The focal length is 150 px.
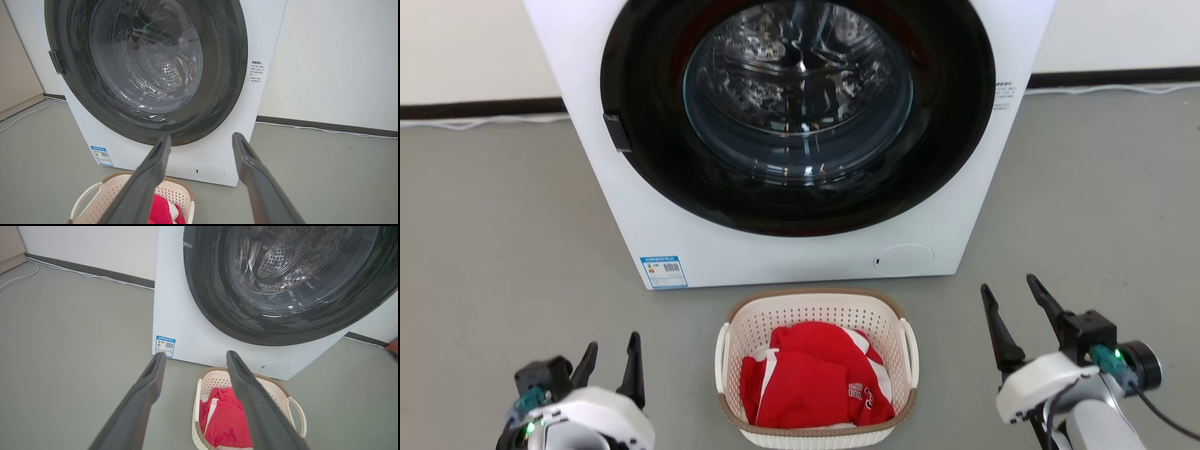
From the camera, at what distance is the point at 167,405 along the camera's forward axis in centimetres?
55.3

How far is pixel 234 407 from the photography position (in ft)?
1.586

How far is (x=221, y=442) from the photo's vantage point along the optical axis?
430mm

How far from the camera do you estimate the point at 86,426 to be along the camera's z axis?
44.6cm

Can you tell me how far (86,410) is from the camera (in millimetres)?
477

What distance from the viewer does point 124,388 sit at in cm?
55.8

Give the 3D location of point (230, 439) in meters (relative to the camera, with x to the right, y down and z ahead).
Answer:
(0.092, 0.279, 0.436)

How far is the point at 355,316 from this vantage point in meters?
0.399

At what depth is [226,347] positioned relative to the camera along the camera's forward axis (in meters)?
0.564

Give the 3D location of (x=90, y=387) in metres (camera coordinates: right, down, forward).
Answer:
(-0.381, 0.154, 0.533)

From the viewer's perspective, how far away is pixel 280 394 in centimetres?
50.4

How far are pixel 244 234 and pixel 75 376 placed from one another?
69.5cm

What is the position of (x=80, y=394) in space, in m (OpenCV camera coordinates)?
(-0.399, 0.173, 0.506)
